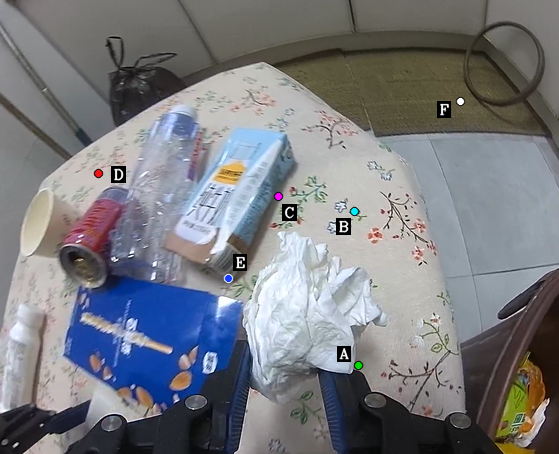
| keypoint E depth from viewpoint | 196mm. |
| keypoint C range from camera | 226mm. |
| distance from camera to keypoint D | 332mm. |
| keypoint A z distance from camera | 152mm. |
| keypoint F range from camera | 544mm. |
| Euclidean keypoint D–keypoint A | 382mm. |
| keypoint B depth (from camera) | 201mm. |
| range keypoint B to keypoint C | 61mm. |
